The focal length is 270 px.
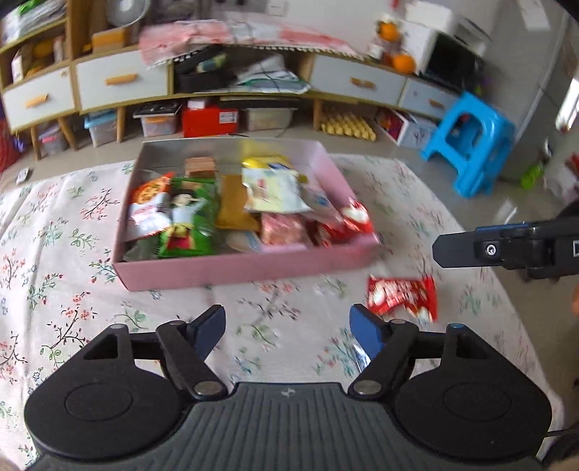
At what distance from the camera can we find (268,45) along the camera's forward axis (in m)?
0.767

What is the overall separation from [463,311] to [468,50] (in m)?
1.368

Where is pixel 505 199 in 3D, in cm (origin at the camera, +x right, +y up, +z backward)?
(135.0, 29.0, -124.4)

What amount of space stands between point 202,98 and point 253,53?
27.6 cm

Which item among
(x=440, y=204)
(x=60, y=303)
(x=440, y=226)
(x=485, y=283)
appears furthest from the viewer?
(x=440, y=204)

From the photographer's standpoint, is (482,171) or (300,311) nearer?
(300,311)

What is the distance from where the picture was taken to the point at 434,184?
1096 millimetres

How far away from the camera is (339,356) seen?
22.2cm

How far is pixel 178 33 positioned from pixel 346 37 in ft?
2.610

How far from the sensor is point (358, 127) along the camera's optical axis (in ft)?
3.982

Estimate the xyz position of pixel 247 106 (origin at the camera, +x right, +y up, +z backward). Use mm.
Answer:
(-156, 549, -951)

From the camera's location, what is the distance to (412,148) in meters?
1.282

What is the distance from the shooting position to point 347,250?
0.829 feet

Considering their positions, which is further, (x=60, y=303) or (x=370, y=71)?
(x=370, y=71)

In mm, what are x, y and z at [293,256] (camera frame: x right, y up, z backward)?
(6, -9, -237)

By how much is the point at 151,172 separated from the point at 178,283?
0.473 feet

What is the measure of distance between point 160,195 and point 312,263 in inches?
6.27

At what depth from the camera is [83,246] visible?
23.5 cm

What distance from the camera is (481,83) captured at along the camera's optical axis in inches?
40.01

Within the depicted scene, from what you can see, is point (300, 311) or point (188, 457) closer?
point (188, 457)

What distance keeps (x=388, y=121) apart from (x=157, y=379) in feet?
5.046

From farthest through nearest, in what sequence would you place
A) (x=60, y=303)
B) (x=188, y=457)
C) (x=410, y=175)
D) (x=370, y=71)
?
(x=370, y=71), (x=410, y=175), (x=60, y=303), (x=188, y=457)

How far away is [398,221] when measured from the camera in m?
0.359
